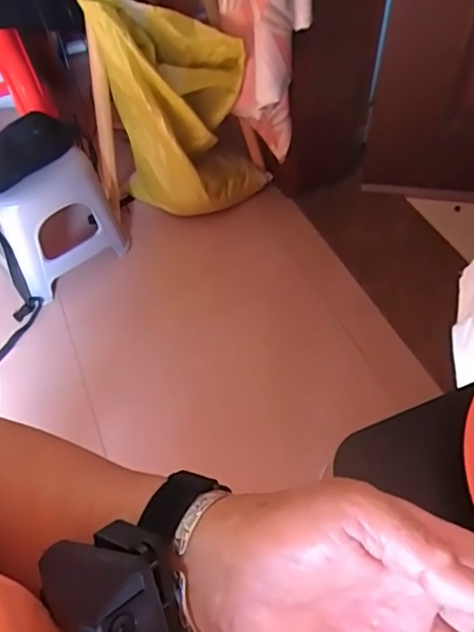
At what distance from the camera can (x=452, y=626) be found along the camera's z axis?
252 mm

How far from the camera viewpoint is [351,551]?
0.222 metres

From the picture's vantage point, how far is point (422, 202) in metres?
1.536

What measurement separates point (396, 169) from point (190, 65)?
0.636 metres

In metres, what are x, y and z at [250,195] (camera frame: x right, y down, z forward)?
(0.039, -0.353, 1.551)

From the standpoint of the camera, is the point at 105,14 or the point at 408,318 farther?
the point at 408,318

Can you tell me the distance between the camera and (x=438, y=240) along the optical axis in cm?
136.0

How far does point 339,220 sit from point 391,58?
425mm

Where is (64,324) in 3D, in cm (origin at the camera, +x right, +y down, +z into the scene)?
(-42.2, 1.9, 131.2)

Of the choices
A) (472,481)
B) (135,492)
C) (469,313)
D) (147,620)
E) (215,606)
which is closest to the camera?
(147,620)

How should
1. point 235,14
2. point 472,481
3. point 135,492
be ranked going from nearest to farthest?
point 135,492
point 472,481
point 235,14

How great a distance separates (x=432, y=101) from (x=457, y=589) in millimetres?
1360

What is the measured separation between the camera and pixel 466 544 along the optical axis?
24.5cm

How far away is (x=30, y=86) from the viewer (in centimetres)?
145.2

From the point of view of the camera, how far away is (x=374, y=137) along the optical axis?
1.452 m

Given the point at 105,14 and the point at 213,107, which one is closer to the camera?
the point at 105,14

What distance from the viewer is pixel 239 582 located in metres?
0.234

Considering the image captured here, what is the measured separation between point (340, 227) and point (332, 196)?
10.1 centimetres

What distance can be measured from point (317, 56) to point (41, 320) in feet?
2.965

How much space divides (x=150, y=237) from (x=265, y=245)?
0.322 metres

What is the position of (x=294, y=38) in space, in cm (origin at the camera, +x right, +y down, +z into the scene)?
(11.7, -56.8, 107.0)

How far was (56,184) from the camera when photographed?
120.6 centimetres

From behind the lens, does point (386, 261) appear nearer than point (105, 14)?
No
